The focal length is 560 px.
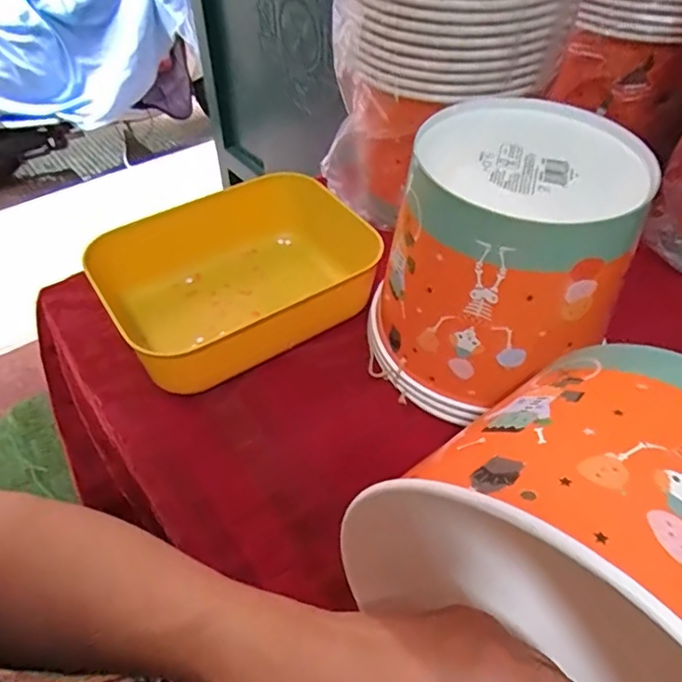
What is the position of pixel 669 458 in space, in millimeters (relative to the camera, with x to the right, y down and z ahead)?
(111, 40, 190)

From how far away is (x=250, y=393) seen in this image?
381 millimetres

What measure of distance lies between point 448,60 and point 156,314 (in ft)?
0.944

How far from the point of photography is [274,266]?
1.601 ft

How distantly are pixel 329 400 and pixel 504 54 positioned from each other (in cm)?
26.2

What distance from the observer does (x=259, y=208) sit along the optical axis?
0.468 metres

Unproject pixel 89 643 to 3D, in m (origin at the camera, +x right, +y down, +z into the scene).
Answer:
(-0.115, 0.139, 0.258)

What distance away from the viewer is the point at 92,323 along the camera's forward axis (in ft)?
1.438

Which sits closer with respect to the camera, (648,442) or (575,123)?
(648,442)

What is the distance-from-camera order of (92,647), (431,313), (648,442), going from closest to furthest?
(648,442) < (92,647) < (431,313)

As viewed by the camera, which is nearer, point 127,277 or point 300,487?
point 300,487

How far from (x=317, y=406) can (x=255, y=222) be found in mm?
181

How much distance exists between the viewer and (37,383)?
1485 millimetres

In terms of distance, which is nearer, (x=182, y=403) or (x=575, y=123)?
(x=575, y=123)

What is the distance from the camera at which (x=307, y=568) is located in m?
0.308

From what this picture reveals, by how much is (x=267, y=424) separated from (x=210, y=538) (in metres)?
0.077

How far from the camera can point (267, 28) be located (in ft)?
3.142

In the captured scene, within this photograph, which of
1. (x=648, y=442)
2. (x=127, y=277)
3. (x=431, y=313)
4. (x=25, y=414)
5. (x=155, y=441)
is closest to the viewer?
(x=648, y=442)

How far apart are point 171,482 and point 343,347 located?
152 millimetres

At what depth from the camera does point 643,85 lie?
0.507 meters

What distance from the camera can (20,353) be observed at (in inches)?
58.17

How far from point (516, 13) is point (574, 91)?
0.740 feet

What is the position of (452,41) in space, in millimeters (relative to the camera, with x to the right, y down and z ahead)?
(75, -200, 373)
